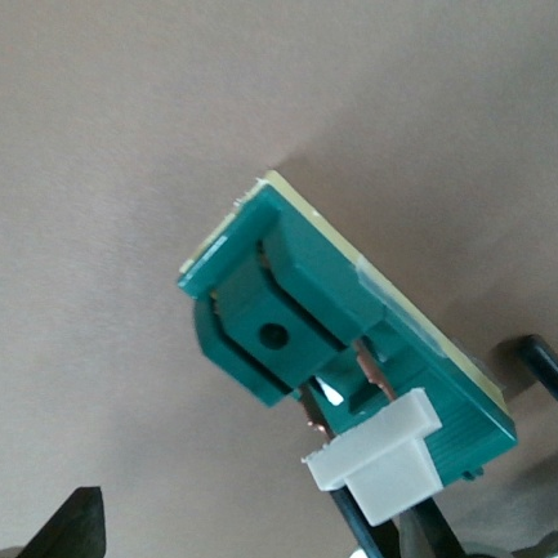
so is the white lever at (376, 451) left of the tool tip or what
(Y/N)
N
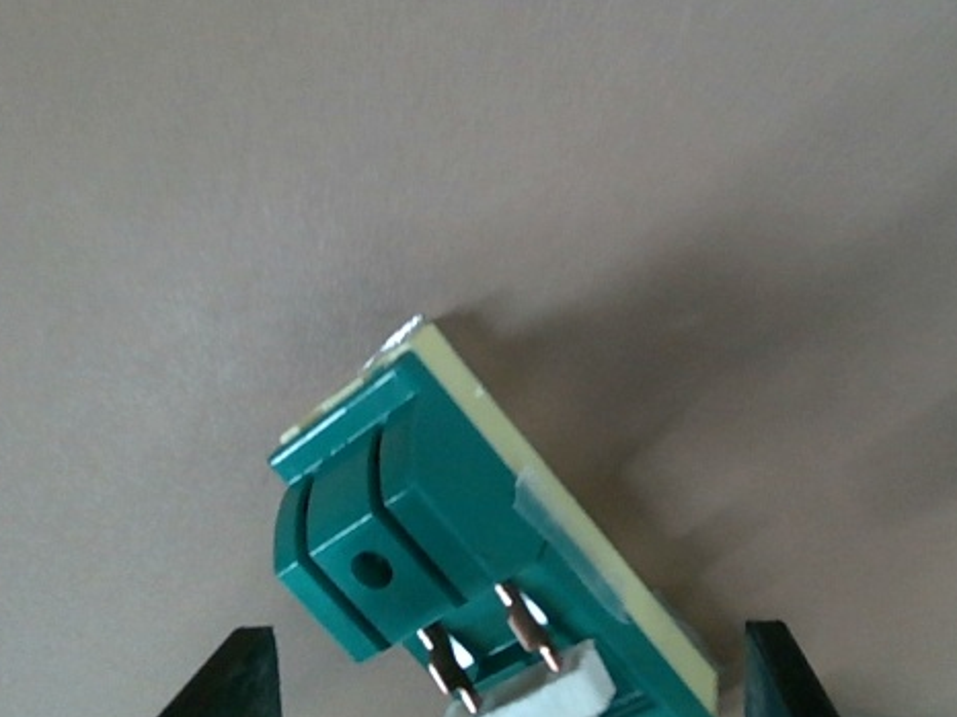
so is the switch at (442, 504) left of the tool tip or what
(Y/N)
Y
